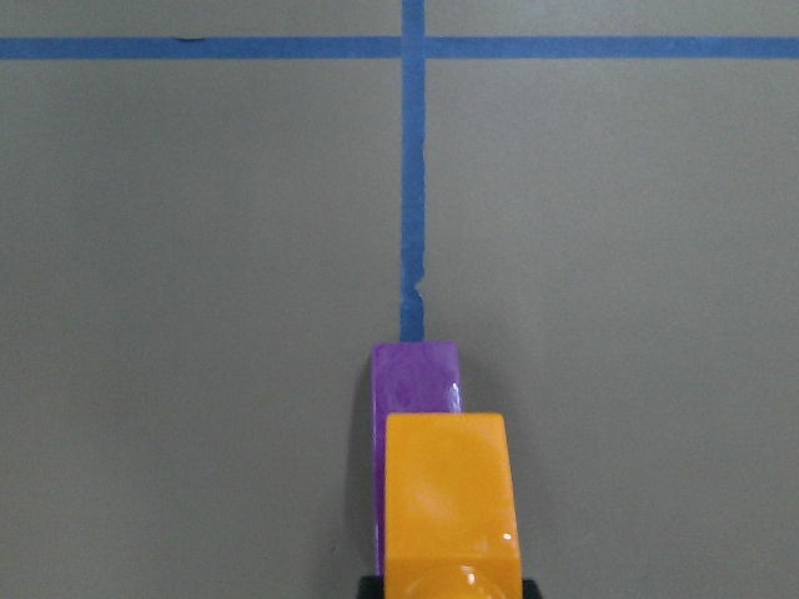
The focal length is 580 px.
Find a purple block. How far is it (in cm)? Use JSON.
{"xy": [415, 374], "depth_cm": 20.4}
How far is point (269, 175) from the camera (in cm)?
24.0
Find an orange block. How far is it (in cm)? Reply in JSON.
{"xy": [451, 514], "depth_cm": 15.1}
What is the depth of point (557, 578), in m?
0.218
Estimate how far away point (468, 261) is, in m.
0.235
